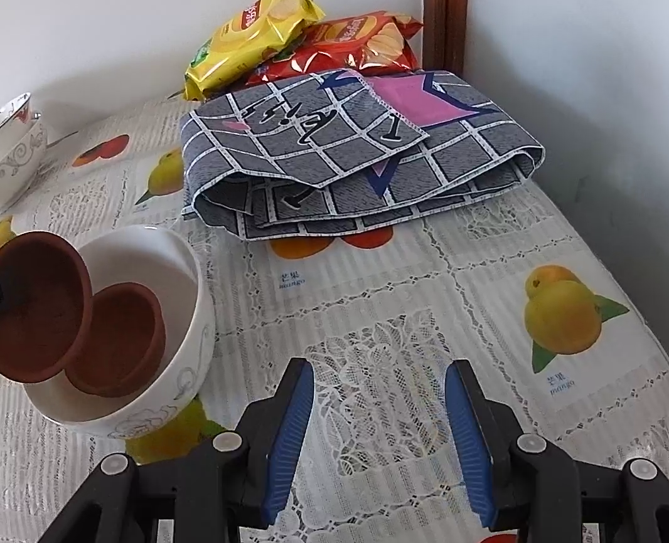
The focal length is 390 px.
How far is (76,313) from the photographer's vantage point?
150 millimetres

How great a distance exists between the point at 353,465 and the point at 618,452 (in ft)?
0.462

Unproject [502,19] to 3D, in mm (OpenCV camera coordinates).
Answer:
(210, -335, 393)

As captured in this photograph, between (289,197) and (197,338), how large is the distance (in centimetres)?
13.0

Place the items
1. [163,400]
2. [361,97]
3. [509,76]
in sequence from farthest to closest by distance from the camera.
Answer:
[509,76], [361,97], [163,400]

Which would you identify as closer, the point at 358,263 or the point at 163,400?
the point at 163,400

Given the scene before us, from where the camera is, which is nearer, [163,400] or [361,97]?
[163,400]

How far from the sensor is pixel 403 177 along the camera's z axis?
0.266 meters

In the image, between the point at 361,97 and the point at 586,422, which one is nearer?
the point at 586,422

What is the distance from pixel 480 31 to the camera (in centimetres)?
44.8

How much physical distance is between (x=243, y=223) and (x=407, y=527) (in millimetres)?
204

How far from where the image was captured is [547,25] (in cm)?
32.5

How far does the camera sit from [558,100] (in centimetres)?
35.9

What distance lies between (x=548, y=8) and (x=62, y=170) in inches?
24.12

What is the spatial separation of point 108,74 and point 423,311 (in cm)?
54.9

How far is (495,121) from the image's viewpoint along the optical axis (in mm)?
260

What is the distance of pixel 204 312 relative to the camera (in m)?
0.172

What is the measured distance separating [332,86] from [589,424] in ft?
1.050

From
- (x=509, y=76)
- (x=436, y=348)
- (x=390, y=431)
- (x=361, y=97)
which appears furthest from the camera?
(x=509, y=76)

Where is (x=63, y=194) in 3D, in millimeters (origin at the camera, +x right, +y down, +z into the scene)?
(-311, -85, 354)

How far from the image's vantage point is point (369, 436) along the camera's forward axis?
0.584ft

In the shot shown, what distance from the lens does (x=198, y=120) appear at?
0.295 meters

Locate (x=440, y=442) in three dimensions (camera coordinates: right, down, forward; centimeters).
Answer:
(5.0, 8.4, 17.1)
